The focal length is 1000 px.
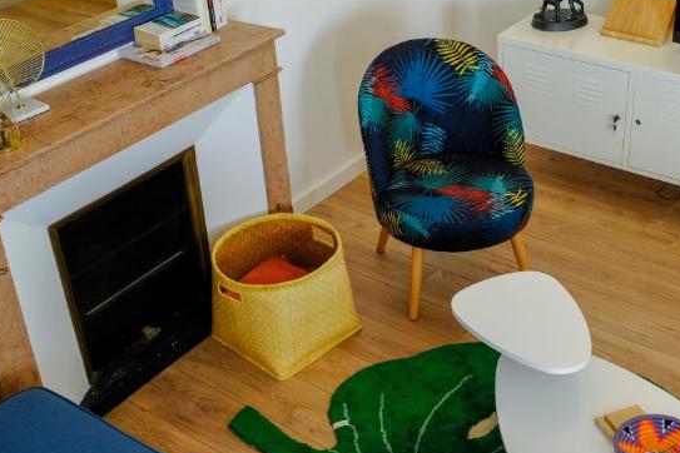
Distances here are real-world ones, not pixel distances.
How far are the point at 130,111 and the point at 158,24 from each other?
1.18 feet

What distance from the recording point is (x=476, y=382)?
3.11 metres

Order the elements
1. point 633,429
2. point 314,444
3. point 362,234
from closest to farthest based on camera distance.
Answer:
1. point 633,429
2. point 314,444
3. point 362,234

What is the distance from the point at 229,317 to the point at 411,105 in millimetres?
931

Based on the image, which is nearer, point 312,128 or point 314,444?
point 314,444

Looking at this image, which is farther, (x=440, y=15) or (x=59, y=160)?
(x=440, y=15)

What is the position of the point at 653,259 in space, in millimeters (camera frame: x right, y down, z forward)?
(1157, 124, 3631)

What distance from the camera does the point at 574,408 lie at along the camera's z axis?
8.11ft

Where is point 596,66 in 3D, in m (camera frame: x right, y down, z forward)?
(0.98, -0.61, 3.73)

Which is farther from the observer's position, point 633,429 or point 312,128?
point 312,128

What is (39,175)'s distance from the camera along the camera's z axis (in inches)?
104

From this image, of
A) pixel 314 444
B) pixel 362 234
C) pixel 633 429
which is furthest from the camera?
pixel 362 234

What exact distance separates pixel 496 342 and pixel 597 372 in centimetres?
28

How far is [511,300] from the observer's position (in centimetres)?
275

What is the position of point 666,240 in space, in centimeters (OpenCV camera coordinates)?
(124, 6, 373)

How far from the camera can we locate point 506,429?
243 cm

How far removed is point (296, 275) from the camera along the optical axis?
135 inches

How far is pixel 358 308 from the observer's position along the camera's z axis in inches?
138

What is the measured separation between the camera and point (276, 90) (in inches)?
132

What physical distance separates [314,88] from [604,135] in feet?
3.78

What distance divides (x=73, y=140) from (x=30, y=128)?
0.12 metres

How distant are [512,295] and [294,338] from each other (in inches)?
29.7

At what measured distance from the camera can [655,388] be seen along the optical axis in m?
2.54
